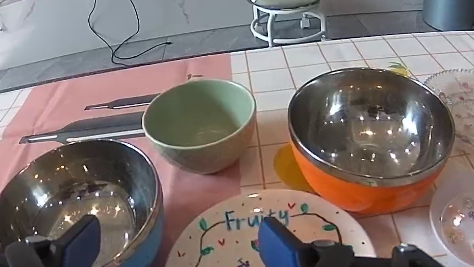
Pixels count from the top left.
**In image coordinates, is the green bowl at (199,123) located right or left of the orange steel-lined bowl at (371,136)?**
Left.

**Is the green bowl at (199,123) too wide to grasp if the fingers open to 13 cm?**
No.

